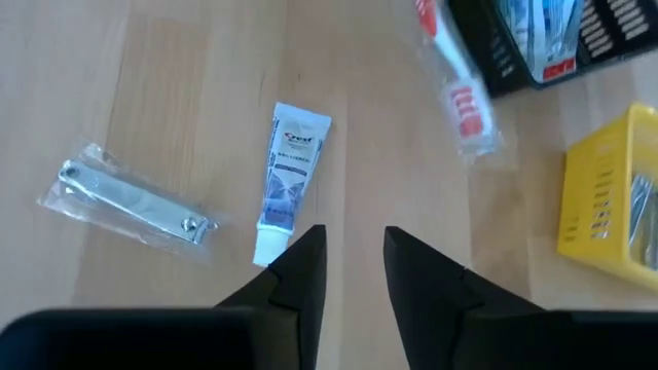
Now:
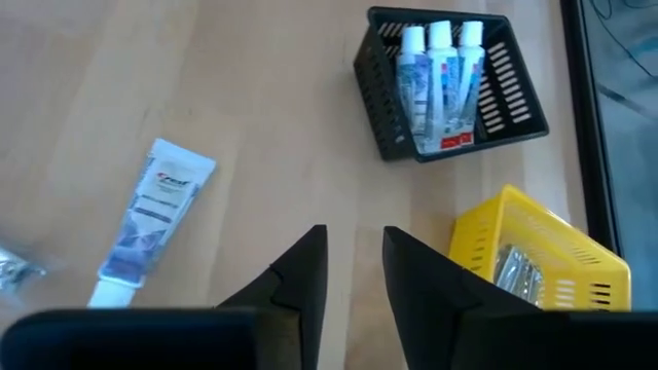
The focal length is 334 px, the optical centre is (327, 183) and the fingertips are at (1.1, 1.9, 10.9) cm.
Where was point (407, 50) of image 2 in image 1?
out of view
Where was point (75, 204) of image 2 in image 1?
[225, 167]
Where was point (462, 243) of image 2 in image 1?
[578, 177]
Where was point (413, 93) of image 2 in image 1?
[513, 21]
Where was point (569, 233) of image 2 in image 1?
out of view
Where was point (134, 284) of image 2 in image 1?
[288, 230]
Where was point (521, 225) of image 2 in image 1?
[648, 148]
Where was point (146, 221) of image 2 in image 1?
[287, 175]
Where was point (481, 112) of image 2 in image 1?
[583, 34]
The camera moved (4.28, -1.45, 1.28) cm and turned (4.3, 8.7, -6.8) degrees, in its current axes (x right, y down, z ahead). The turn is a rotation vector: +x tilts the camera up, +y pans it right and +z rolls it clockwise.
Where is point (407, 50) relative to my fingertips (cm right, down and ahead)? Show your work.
Match in image 1: out of view, so can't triangulate
Estimated depth ≈ 24.6 cm
Right of the camera = (x - centre x) × depth / focal length = (407 - 327) × 24.6 / 334 = 5.9 cm
Down from the camera = (y - centre y) × depth / focal length = (50 - 183) × 24.6 / 334 = -9.8 cm
Offset = (right, down, depth) - fingertips = (5.9, -9.8, 24.6) - (1.1, 1.9, 10.9) = (4.8, -11.7, 13.7) cm
Between the fingers? no
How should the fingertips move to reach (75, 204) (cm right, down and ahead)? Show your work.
Match in image 1: (225, 167)
Lens distortion: small
Without the rotation = (225, 167) rotated by (-4.3, -8.7, 6.8) degrees = (168, 176)
Shift in x = 168 - 75 = 93 px
Pixels from centre = 168 - 327 = -159 px
Depth = (focal length × move right - pixels from centre × move ahead) / shift = (334 × 4.28 - (-159) × 1.28) / 93 = (1429.52 - (-203.52)) / 93 = 1633.04 / 93 = 17.6 cm
Right of the camera = (x - centre x) × depth / focal length = (75 - 327) × 17.6 / 334 = -13.3 cm
Down from the camera = (y - centre y) × depth / focal length = (204 - 183) × 17.6 / 334 = 1.1 cm
Offset = (right, down, depth) - fingertips = (-13.3, 1.1, 17.6) - (1.1, 1.9, 10.9) = (-14.4, -0.8, 6.7) cm
Between the fingers? no
